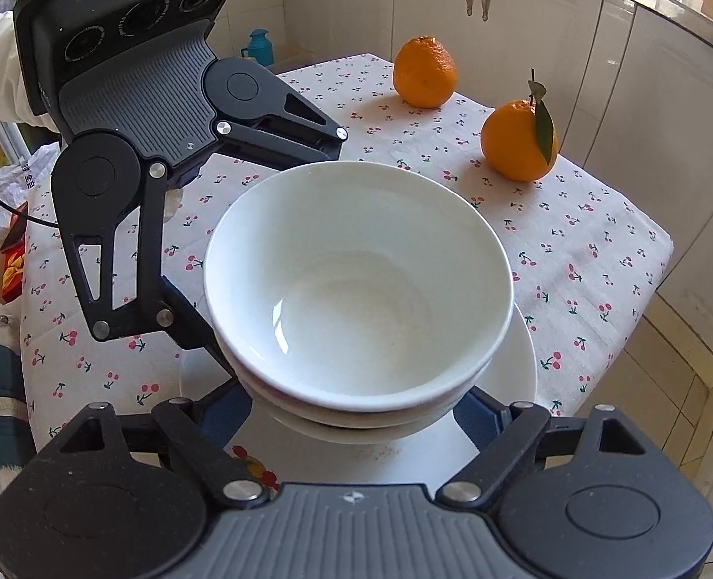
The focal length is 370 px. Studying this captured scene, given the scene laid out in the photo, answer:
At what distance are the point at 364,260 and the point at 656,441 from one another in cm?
100.4

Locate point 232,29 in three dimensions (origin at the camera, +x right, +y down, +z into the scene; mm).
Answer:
(-634, -1348, 1502)

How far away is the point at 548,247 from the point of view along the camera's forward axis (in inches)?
11.51

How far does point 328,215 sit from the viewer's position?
0.473ft

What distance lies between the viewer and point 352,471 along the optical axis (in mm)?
176

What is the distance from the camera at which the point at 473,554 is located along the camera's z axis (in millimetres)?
41

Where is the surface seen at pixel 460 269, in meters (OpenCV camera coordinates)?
(0.038, -0.007, 0.134)

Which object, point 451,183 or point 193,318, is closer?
point 193,318

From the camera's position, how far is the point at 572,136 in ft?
2.80

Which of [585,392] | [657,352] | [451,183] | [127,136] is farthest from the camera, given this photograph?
[657,352]

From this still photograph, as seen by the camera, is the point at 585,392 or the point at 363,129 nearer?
the point at 585,392

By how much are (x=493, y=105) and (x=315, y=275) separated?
1.14 meters

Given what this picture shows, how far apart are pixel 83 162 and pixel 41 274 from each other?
0.24 metres

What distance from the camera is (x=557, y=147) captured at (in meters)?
0.30

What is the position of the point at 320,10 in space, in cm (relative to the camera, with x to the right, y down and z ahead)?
(-16.8, -131.3, 138.5)

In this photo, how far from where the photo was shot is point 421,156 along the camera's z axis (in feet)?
1.20

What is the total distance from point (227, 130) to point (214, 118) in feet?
0.03

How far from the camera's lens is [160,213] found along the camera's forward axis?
14.5 centimetres

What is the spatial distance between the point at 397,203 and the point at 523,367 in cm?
11.0

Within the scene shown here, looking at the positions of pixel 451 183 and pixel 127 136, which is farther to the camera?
pixel 451 183

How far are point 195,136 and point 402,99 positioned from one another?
373 millimetres

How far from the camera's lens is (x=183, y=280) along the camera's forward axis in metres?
0.26

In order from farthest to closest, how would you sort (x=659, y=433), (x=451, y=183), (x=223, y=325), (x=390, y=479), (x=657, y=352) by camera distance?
1. (x=657, y=352)
2. (x=659, y=433)
3. (x=451, y=183)
4. (x=390, y=479)
5. (x=223, y=325)
